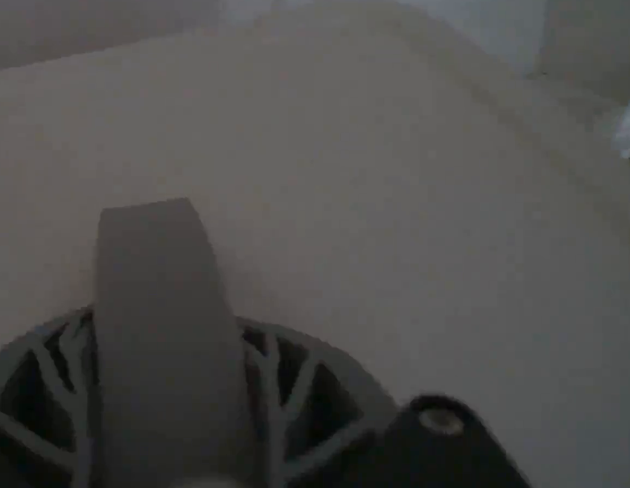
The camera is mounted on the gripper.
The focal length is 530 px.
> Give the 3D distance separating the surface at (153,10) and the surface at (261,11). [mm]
109 mm.
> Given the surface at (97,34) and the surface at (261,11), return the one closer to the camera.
The surface at (97,34).
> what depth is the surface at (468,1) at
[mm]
628 mm.
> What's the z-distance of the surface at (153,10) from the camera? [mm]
410 mm.
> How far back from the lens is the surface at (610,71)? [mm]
694 mm.
